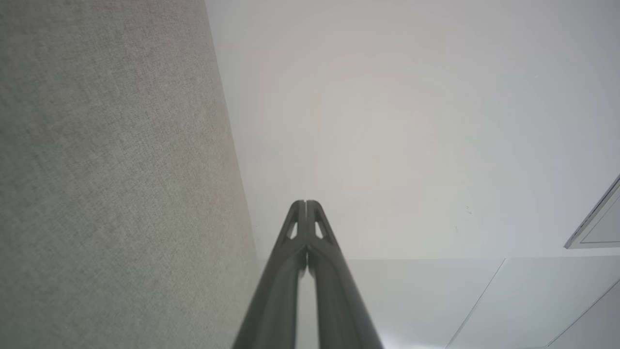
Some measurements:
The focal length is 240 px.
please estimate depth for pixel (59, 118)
119 mm
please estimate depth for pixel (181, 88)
233 mm
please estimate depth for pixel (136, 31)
172 mm
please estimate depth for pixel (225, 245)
330 mm
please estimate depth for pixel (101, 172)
144 mm
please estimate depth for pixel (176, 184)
219 mm
